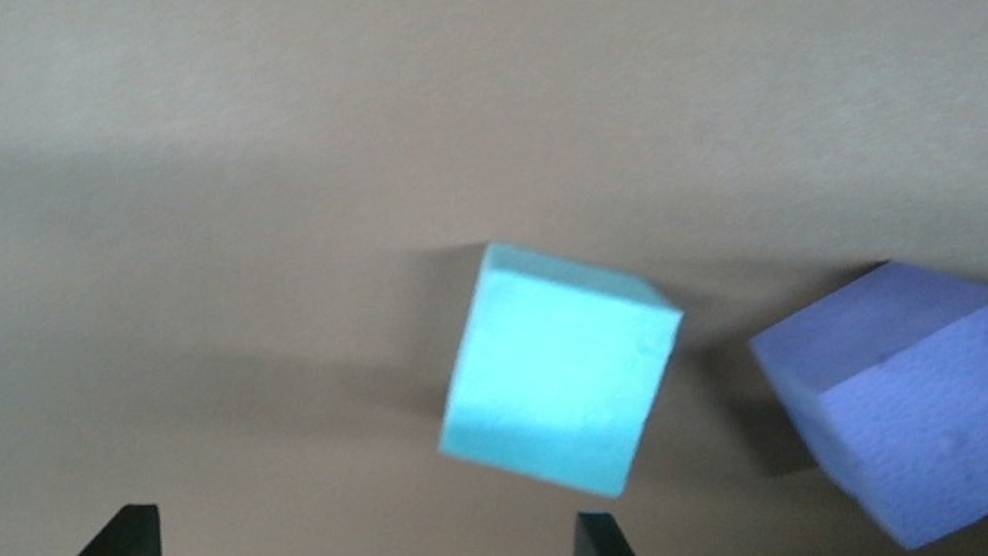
Would a leftward sideways sweep of the gripper, in the camera's view, be the direction that could clip the askew purple block located at <876, 371>?
Answer: no
If a robot misplaced the askew purple block located at <876, 371> onto the bluish block located at <565, 346>'s location, which direction in the image fixes it, left or right?
Answer: right
